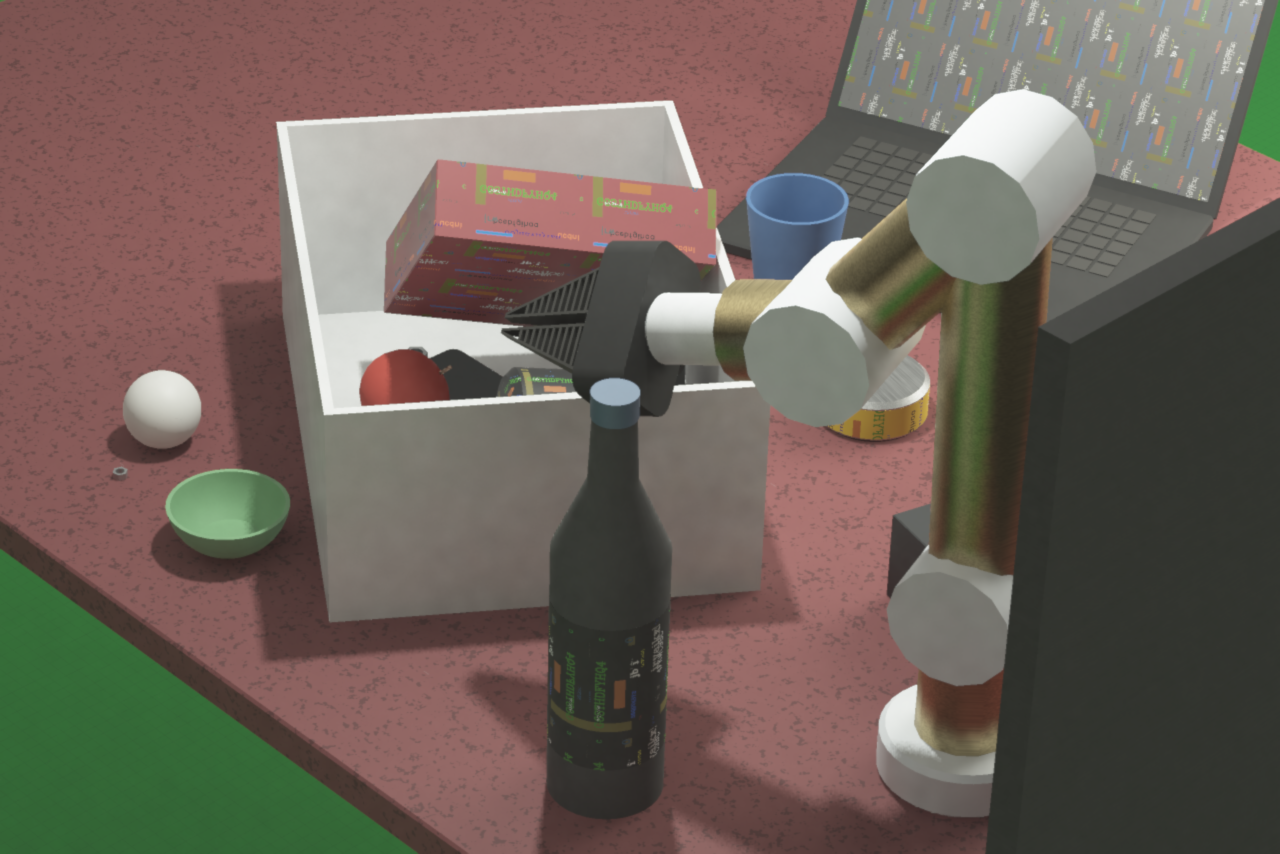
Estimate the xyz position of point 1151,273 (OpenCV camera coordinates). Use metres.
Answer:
(0.248, -0.075, 1.796)

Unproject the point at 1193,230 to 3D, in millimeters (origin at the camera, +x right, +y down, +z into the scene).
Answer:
(446, -158, 2980)

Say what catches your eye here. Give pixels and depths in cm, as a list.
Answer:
- ball (162,409): 266.5 cm
- bottle (609,626): 227.9 cm

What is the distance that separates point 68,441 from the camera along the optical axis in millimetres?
2706

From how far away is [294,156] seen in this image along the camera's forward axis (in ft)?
9.106

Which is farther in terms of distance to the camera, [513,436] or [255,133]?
[255,133]

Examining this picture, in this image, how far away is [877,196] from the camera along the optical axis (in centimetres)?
301.0

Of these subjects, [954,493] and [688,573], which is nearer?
[954,493]

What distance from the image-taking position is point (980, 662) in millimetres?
2305

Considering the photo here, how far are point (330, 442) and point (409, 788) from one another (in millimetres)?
239

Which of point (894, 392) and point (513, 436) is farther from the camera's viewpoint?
point (894, 392)

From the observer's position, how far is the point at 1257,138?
491.2 cm

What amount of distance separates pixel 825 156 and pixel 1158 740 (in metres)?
1.168

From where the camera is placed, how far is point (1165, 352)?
1806 millimetres

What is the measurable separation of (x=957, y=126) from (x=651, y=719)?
90.2 cm

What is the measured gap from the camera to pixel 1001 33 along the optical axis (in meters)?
3.070

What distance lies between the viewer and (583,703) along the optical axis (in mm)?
2315

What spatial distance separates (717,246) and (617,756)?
1.485 ft
